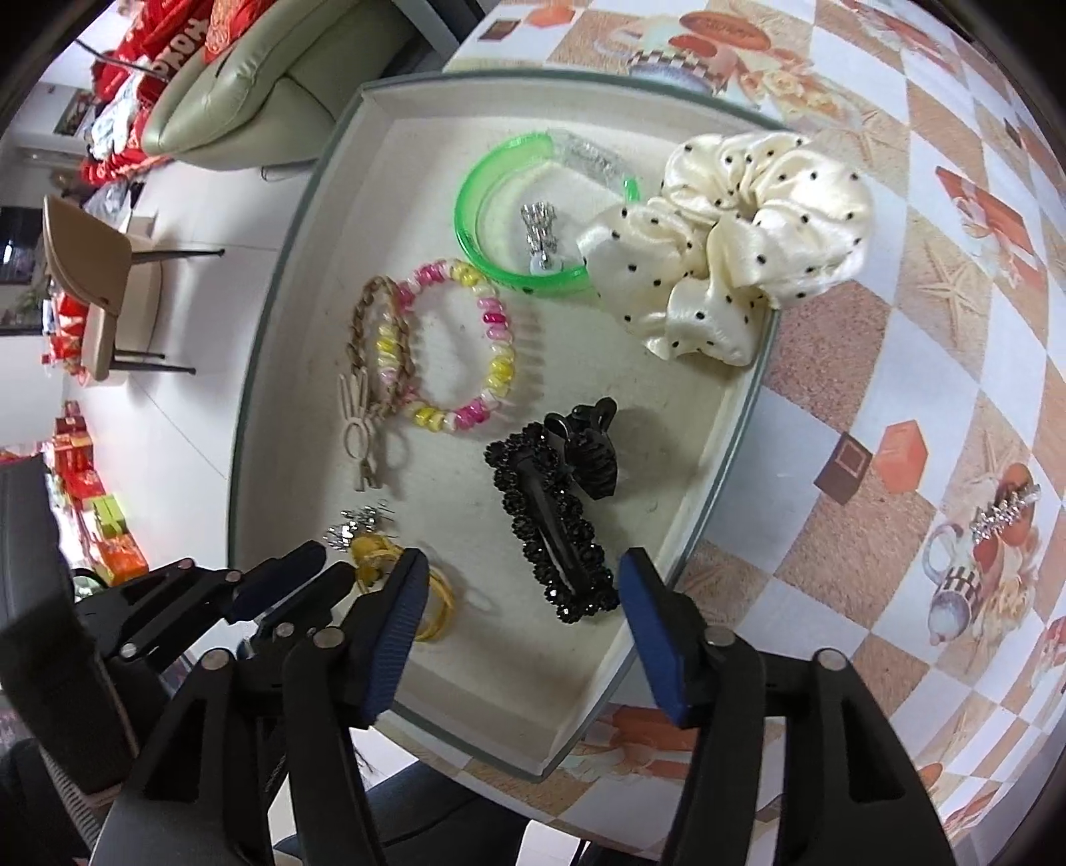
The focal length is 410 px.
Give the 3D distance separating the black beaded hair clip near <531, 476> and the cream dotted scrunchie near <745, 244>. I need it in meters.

About 0.109 meters

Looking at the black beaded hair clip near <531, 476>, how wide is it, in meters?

About 0.026 meters

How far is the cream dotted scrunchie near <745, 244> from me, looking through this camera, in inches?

About 3.5 inches

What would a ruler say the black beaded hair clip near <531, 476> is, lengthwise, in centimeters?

About 7.8 centimeters

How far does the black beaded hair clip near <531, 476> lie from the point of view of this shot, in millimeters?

About 155 millimeters

